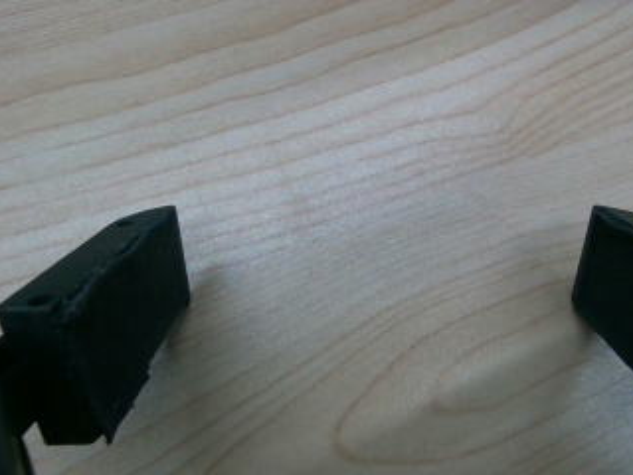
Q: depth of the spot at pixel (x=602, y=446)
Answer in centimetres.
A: 8.3
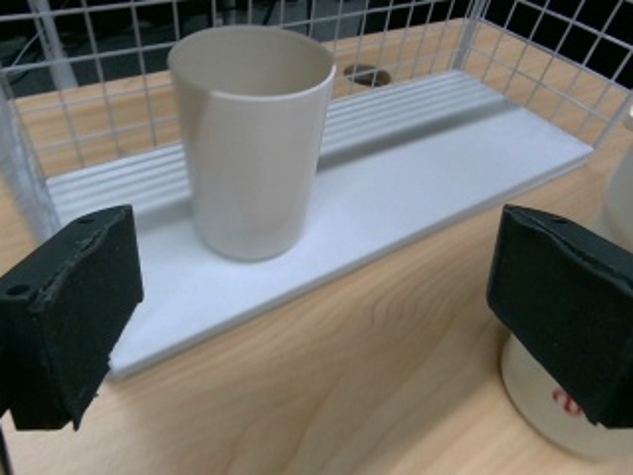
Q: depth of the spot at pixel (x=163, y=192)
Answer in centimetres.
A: 26.9
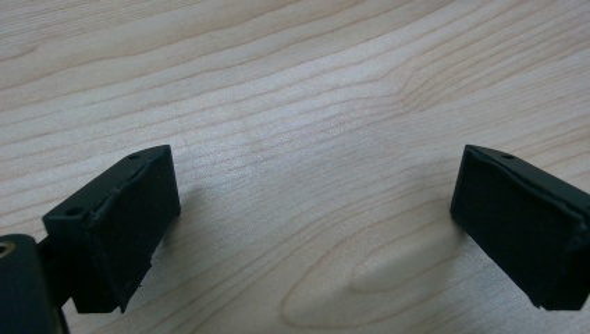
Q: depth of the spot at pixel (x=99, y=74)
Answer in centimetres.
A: 11.9
